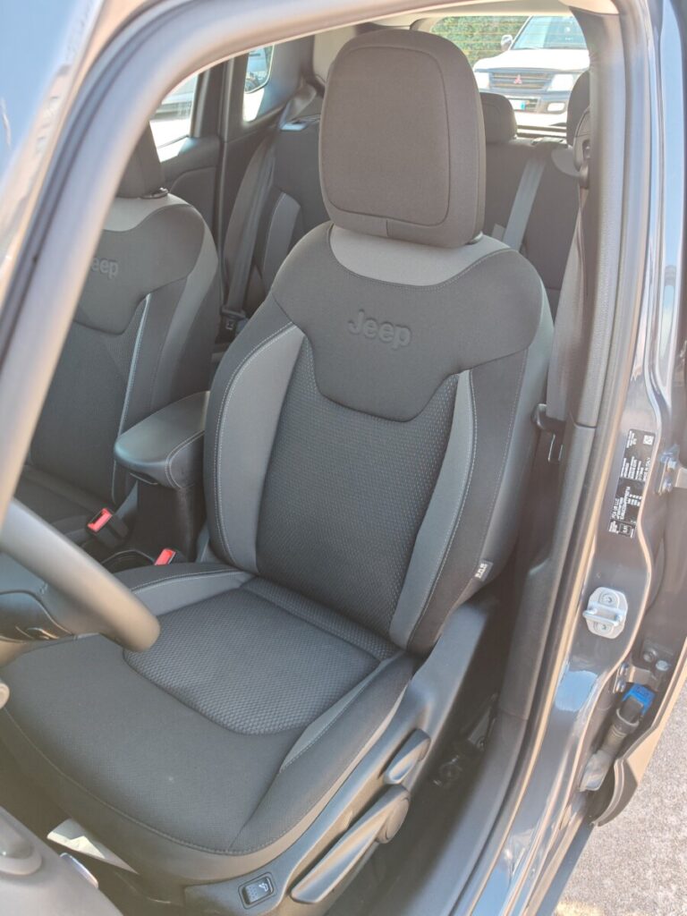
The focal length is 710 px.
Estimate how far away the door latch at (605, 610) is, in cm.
107.9
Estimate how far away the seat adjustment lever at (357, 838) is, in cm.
98.5
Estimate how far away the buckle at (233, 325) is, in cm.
230.1
